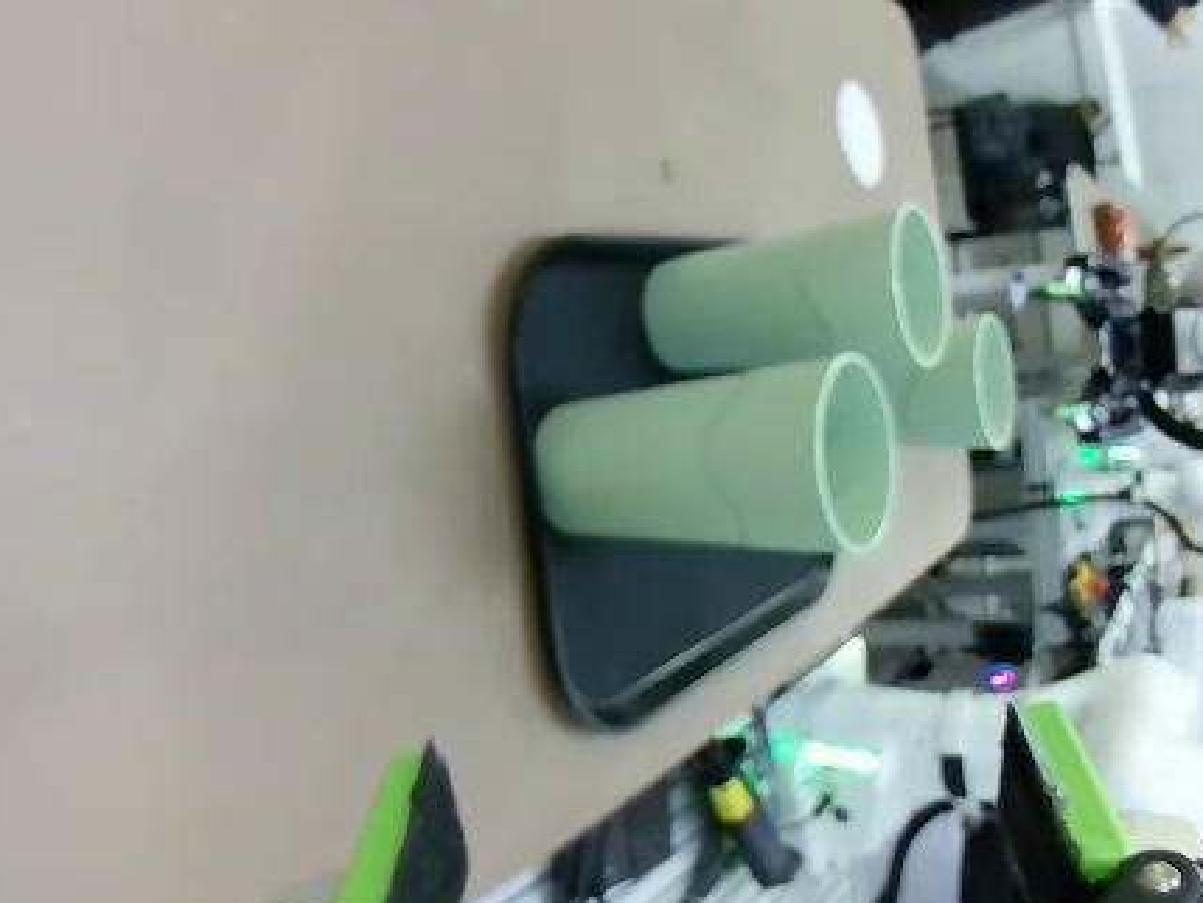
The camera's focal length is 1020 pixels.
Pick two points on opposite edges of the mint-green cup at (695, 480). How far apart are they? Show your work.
Real span ≈ 17.6 cm
Opposite edges: (545, 507), (896, 446)
Span in the image = √((896 − 545)² + (507 − 446)²) = 356 px
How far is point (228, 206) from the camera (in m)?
0.40
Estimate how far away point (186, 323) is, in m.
0.37
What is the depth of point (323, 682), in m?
0.41
